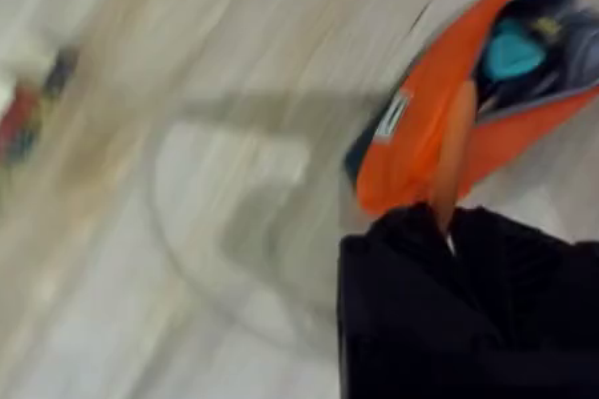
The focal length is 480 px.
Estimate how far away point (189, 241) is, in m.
0.401
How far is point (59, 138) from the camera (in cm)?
39.4
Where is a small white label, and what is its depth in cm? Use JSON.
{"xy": [386, 125], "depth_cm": 36.8}
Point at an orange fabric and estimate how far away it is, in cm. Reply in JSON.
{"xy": [402, 158], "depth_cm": 31.8}
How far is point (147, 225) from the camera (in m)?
0.399
